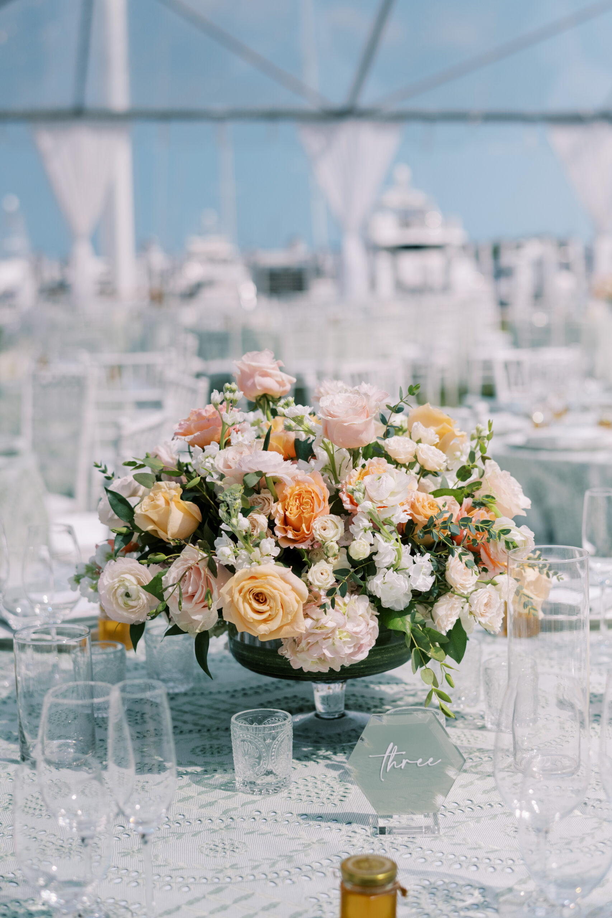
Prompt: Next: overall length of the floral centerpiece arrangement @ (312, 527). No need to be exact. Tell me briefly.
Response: It's about 0.4 m long.

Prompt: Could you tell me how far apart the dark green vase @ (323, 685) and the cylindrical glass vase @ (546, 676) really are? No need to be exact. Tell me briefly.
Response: Close to 0.3 m.

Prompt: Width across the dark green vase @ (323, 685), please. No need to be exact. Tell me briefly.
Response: Something like 0.2 m.

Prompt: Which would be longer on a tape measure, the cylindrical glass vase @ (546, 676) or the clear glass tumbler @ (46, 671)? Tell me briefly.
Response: I think the cylindrical glass vase.

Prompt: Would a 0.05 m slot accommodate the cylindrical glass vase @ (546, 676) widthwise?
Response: Nope

